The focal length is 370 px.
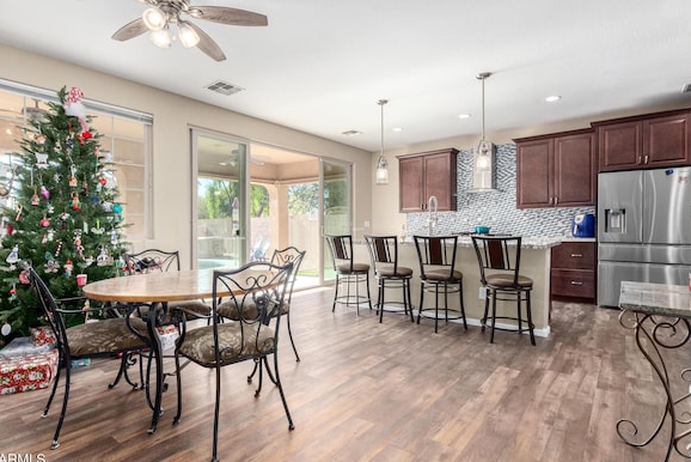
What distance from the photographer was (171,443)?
1.87 m

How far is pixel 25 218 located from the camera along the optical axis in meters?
2.81

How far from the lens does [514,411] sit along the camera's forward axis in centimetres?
217

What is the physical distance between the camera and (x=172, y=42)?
3.12 m

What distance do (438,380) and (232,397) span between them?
1403mm

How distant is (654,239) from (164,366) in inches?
221

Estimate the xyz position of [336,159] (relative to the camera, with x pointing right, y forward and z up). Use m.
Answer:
(-0.17, 6.94, 1.36)

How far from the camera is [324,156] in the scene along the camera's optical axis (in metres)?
6.67

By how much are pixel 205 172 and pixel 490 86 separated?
3678 mm

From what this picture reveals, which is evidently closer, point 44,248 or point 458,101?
point 44,248

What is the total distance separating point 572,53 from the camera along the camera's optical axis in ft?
11.2

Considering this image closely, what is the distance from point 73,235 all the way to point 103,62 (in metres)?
1.75

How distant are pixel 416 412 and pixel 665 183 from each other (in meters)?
4.53

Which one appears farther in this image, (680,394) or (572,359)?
(572,359)

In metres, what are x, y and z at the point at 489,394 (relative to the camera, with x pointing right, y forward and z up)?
(0.93, 2.39, -1.06)

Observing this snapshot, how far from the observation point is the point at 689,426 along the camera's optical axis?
2.02m

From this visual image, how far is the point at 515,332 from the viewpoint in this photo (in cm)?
377

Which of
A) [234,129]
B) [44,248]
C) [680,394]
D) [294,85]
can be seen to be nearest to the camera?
[680,394]

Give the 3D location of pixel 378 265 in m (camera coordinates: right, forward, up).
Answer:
(0.44, 4.89, -0.45)

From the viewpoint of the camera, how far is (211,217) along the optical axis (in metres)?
4.84

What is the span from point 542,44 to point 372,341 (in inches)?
121

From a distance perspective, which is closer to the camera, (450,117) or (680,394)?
(680,394)

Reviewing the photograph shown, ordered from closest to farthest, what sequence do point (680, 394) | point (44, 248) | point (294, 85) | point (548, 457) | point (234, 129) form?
point (548, 457), point (680, 394), point (44, 248), point (294, 85), point (234, 129)
